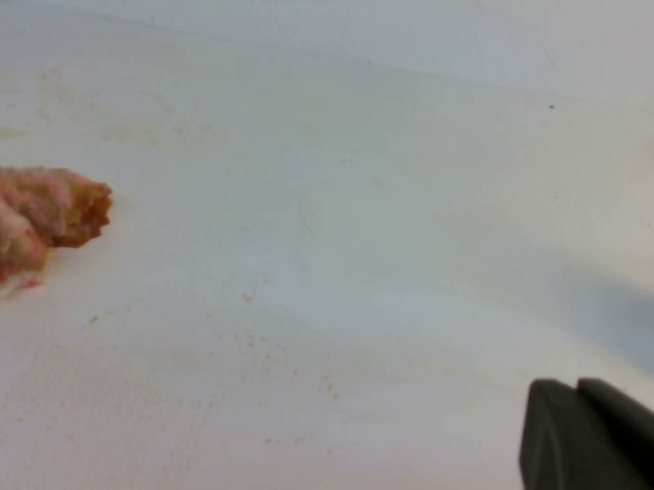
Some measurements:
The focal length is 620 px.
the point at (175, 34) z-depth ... 49.6 centimeters.
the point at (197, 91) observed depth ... 43.5 centimeters.
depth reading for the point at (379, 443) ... 24.5 centimeters.
